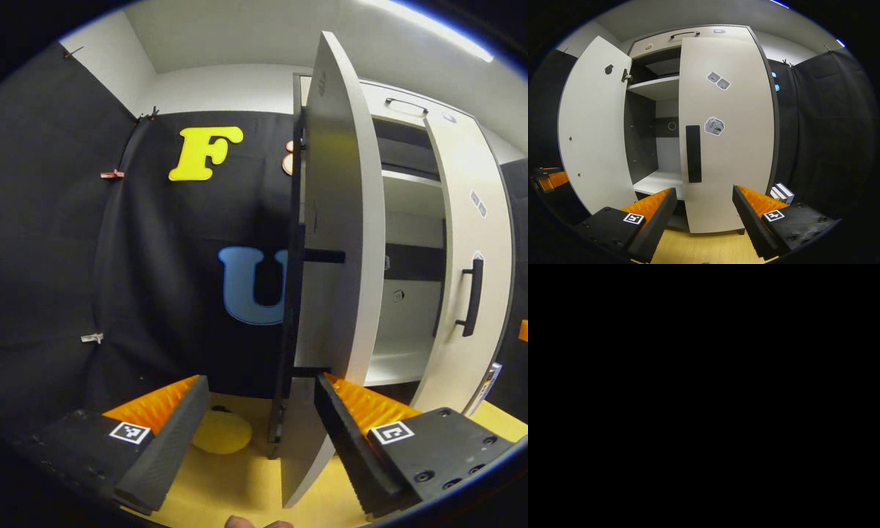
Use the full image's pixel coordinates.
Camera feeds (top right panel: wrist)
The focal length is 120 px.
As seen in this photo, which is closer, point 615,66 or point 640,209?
point 640,209

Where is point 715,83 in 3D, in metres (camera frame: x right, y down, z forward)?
(0.030, -0.137, 0.283)

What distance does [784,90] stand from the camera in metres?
0.855

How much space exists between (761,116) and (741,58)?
0.203 m

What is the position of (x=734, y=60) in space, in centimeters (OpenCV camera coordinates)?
(8.8, -23.0, 28.0)

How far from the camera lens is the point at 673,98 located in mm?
612

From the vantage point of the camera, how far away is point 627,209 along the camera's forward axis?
74 mm

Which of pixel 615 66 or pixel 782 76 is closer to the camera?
pixel 615 66

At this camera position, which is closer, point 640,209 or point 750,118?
point 640,209

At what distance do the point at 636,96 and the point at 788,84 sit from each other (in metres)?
1.197

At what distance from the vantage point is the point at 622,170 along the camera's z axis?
33.2 centimetres

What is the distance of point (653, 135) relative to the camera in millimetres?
609

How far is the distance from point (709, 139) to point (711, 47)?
308 mm

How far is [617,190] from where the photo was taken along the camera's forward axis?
0.922 ft

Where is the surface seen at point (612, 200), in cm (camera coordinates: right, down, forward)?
(-28.8, 24.4, 24.1)

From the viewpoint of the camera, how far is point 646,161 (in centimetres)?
52.5

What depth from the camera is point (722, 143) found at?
0.288 meters

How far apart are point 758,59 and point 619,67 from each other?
462 millimetres

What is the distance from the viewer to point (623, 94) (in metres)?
0.346

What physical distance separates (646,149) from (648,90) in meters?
0.311

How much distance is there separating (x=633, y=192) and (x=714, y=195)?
32.0 cm

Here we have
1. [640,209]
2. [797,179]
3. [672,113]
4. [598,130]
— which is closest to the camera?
[640,209]

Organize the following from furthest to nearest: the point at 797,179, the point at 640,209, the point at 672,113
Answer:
1. the point at 797,179
2. the point at 672,113
3. the point at 640,209
